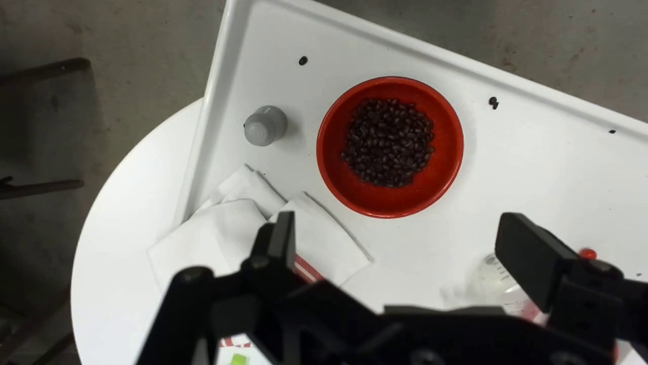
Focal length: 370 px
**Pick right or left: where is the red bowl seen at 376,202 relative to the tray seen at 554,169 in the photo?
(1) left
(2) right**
1

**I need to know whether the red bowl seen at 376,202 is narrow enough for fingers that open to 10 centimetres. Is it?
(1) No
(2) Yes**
1

